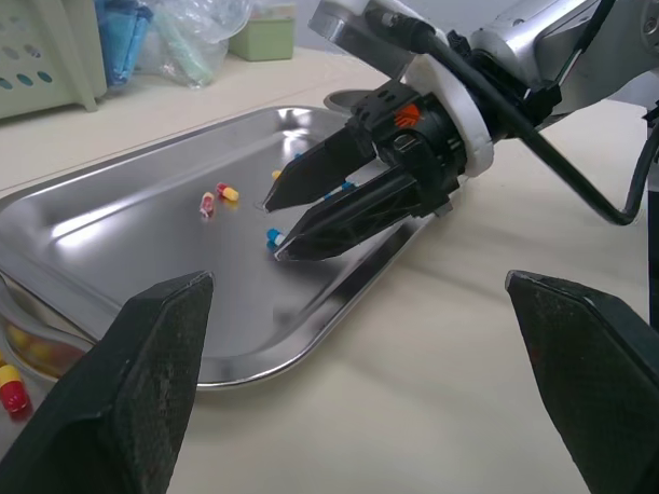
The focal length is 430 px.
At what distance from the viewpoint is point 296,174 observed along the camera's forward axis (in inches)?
10.11

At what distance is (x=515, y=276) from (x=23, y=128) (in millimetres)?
487

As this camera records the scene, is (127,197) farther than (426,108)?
Yes

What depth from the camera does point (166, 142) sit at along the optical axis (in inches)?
13.47

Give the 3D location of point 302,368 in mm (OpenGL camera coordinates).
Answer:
(-12, -53, -186)

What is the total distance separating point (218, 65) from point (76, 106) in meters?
0.201

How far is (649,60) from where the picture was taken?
0.200 m

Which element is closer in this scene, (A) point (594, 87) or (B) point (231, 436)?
(B) point (231, 436)

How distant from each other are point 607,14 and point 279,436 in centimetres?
22.9

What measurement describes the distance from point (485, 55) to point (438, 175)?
0.221 feet

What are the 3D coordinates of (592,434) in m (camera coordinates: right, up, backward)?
(0.044, -0.031, -0.071)

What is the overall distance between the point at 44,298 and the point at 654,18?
0.294 metres

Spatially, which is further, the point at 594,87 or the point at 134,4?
the point at 134,4

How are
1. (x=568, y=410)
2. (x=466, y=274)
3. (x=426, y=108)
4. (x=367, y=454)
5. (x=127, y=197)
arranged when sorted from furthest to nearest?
(x=127, y=197) → (x=466, y=274) → (x=426, y=108) → (x=367, y=454) → (x=568, y=410)

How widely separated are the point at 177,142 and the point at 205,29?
326 millimetres

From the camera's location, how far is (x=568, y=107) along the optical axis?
22.2 cm

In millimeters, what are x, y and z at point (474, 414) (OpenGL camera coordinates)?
(58, -67, -170)

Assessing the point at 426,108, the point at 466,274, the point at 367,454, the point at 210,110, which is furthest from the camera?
the point at 210,110

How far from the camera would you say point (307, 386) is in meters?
0.178

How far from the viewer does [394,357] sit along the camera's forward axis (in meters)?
0.193

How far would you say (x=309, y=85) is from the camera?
0.594 metres

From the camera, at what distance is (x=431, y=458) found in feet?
0.505

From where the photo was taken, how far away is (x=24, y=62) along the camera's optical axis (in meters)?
0.399
